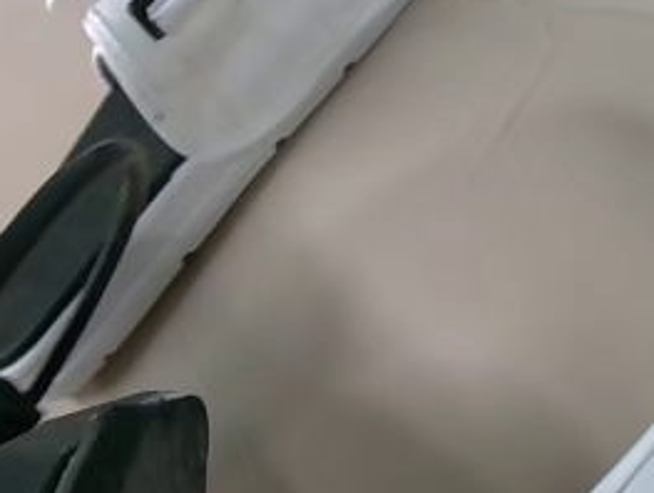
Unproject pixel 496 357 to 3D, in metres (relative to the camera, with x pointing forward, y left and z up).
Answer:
(0.222, -0.040, -0.026)

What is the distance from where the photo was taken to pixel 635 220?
0.210 meters

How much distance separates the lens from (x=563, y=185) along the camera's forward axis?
23.2cm

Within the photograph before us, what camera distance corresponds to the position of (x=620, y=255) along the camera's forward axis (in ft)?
0.686

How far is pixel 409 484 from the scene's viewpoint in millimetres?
224

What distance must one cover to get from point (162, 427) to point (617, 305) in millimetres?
138

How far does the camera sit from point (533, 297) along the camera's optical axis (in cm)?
22.2

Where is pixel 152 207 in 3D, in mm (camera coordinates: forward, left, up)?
(330, 56, 12)

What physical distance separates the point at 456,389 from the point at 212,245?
0.137m

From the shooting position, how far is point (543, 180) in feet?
0.780

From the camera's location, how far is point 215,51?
31.3cm

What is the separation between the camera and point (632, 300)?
200 millimetres

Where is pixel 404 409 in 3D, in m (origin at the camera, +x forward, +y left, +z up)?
(0.237, -0.019, -0.040)

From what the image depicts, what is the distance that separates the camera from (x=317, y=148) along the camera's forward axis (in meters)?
0.321

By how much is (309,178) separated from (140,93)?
57mm

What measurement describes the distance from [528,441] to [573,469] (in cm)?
1.5
